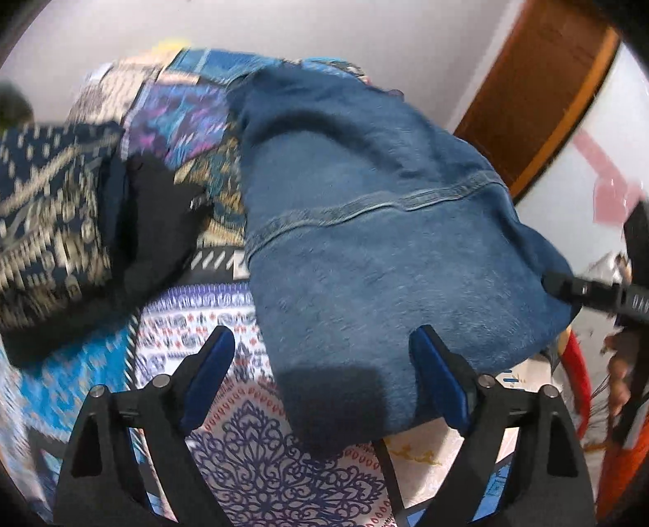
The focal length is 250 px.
Q: Tell me which of the spot at pixel (270, 149) and the spot at pixel (194, 416) sits nearer to the lens.
A: The spot at pixel (194, 416)
Q: what is distance between the spot at pixel (264, 367) and the spot at pixel (194, 416)
Round it.
A: 7cm
Q: How much distance separates the camera from the spot at pixel (515, 172)? Round it.
A: 133cm
Q: Range to the spot at pixel (264, 367)? Round it.
A: 13cm
Q: Tell me how far into the scene the spot at pixel (396, 155) sits, measured from the camera. Round it.
A: 15cm
Q: What depth would a depth sensor at the camera report for the spot at pixel (329, 186)? Round it.
A: 15cm
Q: Can you tell how far the spot at pixel (286, 142) is from the camera? Round it.
A: 16cm
Q: How far is the spot at pixel (515, 172) from the spot at pixel (270, 149)? Round it.
A: 191cm
